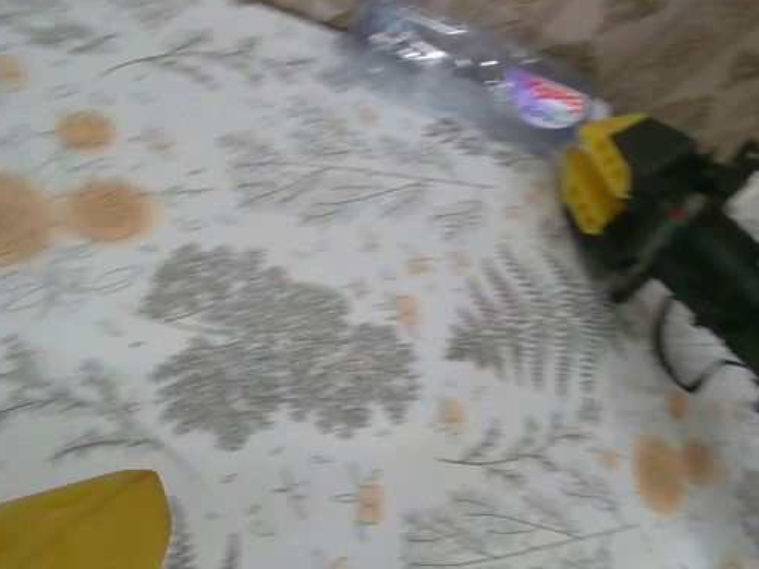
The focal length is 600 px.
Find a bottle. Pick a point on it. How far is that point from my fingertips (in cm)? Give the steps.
Where the fingertips would meet: pixel (461, 494), depth ≈ 9.4 cm
Bottle: pixel (447, 63), depth ≈ 35.3 cm
Forward = object depth - fingertip depth = 35.3 - 9.4 = 25.9 cm
Right of the fingertips ≈ -0.4 cm
Down from the fingertips ≈ -16.2 cm
Distance = √(forward² + right² + down²) = √(25.9² + (-0.4)² + (-16.2)²) = 30.6 cm
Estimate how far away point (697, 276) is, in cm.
33.7
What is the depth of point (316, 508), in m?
0.249
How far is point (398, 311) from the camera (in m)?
0.308
